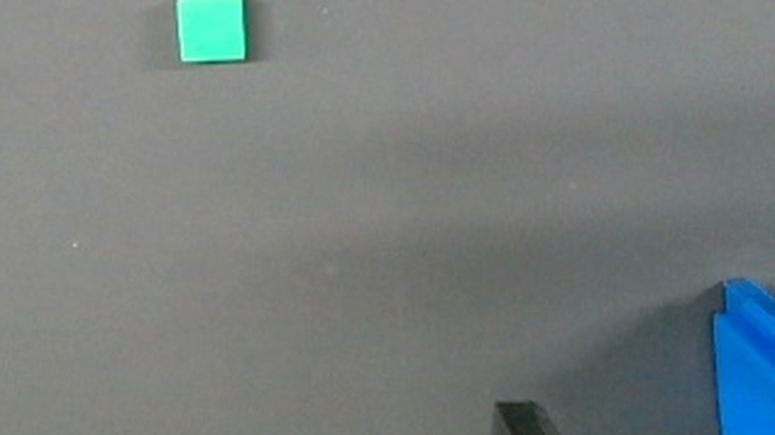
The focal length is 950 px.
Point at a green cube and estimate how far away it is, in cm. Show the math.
Location: (213, 25)
Edge pixels: (179, 29), (245, 29)
Apparent size = 245 − 179 = 66 px
True size ≈ 3.8 cm
Depth = focal length × true size / apparent size = 950 × 3.8 / 66 = 54.7 cm
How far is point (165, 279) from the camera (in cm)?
59.5
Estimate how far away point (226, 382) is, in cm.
60.7
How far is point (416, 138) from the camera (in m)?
0.576
